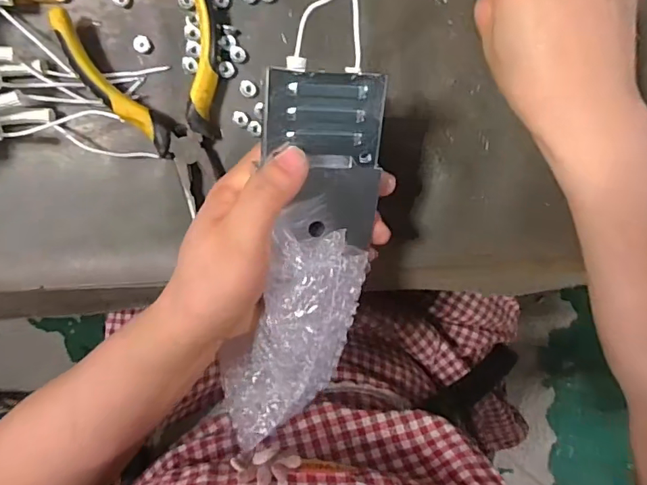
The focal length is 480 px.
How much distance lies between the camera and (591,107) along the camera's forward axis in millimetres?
232

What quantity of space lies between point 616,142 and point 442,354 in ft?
0.804

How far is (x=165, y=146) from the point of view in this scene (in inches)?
11.10

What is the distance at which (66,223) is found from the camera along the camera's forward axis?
295 millimetres

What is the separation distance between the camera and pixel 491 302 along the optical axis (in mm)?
468

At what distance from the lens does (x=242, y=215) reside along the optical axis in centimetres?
21.8

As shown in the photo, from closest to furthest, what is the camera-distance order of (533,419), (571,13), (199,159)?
(571,13), (199,159), (533,419)

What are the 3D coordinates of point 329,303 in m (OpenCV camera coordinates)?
(0.003, 0.032, 0.254)

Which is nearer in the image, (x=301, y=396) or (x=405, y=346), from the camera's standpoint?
(x=301, y=396)

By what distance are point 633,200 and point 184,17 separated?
262mm

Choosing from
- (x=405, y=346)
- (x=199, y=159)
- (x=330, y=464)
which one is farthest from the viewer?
(x=405, y=346)

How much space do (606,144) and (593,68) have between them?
0.036m

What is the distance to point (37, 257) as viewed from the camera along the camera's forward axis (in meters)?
0.296

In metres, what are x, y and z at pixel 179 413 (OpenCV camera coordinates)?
(-0.111, 0.131, 0.366)

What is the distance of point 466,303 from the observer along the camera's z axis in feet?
1.507

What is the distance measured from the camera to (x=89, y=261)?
11.72 inches

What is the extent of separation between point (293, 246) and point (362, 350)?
0.188 meters

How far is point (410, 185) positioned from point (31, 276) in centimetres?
24.6

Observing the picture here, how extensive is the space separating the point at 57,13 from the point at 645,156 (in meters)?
0.314

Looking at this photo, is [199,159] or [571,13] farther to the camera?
[199,159]

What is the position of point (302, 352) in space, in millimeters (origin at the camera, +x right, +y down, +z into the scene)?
(-12, 61, 267)

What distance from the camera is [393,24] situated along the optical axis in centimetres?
29.1

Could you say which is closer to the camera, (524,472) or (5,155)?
(5,155)
